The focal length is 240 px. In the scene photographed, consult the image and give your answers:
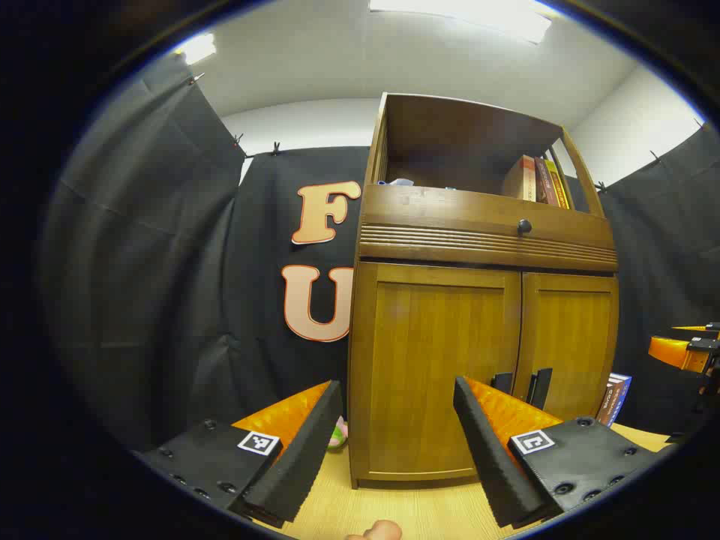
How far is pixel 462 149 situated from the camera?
75.2cm

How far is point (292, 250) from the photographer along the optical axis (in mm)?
1004

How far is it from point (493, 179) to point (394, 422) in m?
0.989

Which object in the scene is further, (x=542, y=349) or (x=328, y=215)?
(x=328, y=215)

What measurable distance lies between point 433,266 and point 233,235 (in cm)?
89.3

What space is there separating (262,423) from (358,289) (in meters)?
0.298

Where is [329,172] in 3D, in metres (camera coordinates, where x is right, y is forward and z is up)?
(-0.165, 1.101, 0.549)

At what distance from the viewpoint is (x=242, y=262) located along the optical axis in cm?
93.8

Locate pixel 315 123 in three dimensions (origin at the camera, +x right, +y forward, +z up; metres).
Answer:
(-0.339, 1.301, 1.096)

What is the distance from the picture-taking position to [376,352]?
354 mm

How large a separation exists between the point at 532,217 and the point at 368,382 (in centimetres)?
45.5

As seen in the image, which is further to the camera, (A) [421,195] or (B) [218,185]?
(B) [218,185]

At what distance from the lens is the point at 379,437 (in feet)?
1.061

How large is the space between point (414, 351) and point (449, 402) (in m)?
0.126

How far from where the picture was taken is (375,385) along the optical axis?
344 millimetres

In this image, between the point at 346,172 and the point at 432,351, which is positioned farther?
the point at 346,172

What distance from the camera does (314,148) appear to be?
1.181 metres

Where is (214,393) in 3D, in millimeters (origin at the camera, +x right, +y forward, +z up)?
(-574, 665, -510)

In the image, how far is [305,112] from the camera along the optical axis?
137.3 centimetres

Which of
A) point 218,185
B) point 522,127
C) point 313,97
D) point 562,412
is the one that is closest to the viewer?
point 562,412

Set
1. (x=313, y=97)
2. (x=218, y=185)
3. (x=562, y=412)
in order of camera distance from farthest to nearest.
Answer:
(x=313, y=97) → (x=218, y=185) → (x=562, y=412)

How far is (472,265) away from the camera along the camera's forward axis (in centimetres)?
36.4

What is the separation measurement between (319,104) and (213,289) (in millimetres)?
1630
